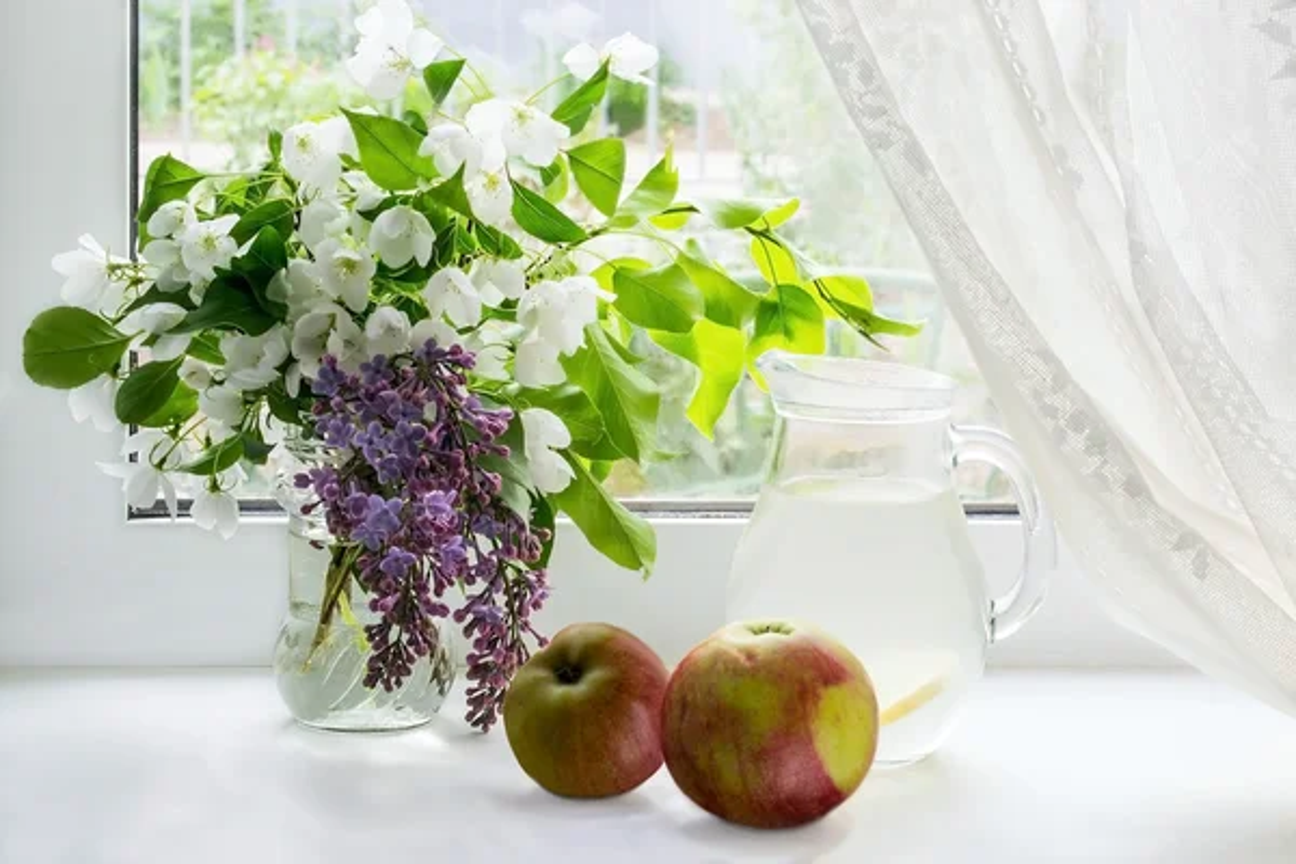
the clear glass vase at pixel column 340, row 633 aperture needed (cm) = 7.9
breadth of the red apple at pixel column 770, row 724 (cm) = 8.4
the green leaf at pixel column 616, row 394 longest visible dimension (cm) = 6.1
